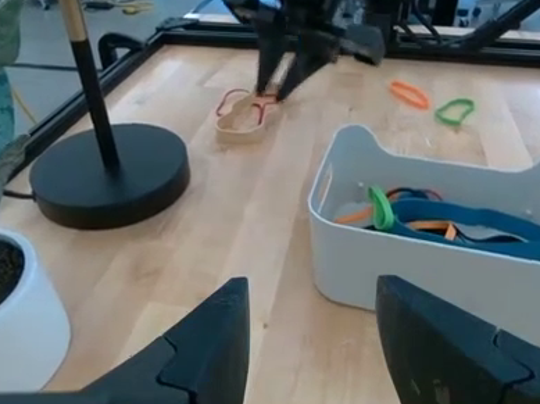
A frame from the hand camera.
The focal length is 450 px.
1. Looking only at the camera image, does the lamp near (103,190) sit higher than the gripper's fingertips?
yes
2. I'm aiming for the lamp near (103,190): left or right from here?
left
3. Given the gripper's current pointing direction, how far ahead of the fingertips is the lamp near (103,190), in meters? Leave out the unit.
0.293
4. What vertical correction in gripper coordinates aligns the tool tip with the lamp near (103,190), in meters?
down 0.066
